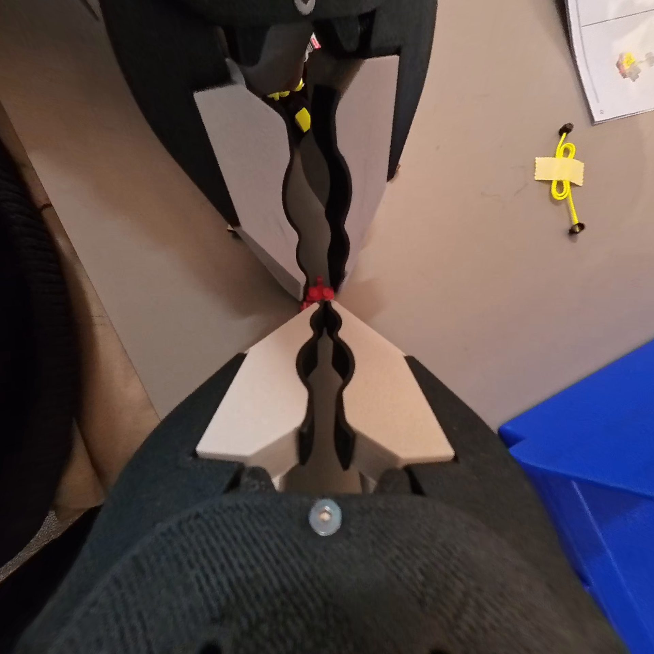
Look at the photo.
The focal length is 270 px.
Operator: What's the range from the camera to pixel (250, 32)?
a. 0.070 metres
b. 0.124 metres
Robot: a.
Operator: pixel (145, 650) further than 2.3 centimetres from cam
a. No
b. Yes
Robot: b.
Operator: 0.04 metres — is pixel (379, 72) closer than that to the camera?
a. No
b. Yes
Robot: a.
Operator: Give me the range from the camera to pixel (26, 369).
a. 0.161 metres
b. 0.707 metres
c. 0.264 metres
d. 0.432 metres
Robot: a.
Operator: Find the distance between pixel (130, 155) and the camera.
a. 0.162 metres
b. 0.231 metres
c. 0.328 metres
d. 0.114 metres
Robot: a.
